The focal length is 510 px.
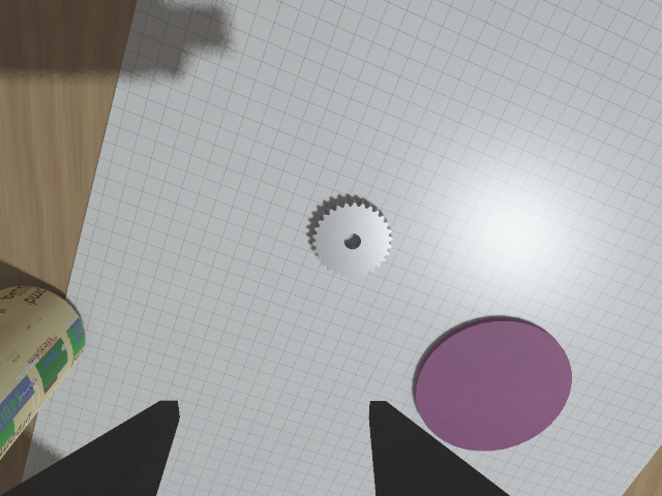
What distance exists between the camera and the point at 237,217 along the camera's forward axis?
25.1 cm

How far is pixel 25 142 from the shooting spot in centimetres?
23.7

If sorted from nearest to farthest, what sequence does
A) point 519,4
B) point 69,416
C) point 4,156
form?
1. point 519,4
2. point 4,156
3. point 69,416

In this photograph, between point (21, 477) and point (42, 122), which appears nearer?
point (42, 122)

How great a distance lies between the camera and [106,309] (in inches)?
10.54

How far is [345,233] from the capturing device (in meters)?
0.247

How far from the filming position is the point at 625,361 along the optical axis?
28.6cm

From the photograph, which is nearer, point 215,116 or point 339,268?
point 215,116

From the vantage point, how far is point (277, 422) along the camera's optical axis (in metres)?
0.296

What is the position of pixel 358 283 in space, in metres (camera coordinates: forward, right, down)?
(0.265, 0.014, 0.018)

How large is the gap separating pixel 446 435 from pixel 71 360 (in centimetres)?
20.6

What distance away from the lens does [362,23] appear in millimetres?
221

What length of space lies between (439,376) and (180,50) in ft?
0.685

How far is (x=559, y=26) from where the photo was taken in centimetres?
22.3

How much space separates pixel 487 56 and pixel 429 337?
0.143 m

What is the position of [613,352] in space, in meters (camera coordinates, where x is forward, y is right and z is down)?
(0.283, 0.156, 0.058)

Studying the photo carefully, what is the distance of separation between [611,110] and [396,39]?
105 millimetres
